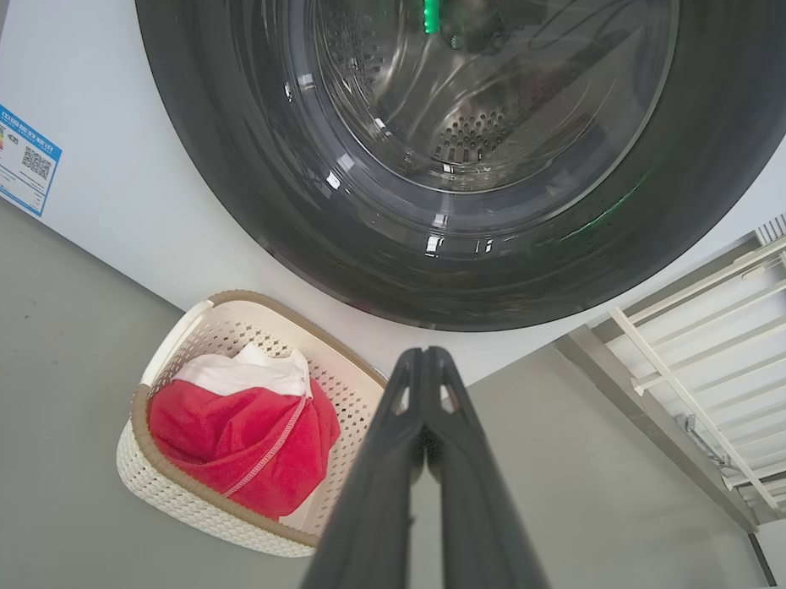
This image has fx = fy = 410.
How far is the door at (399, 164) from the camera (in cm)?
33.2
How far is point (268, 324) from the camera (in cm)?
48.3
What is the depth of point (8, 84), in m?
0.346
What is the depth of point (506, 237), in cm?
39.2
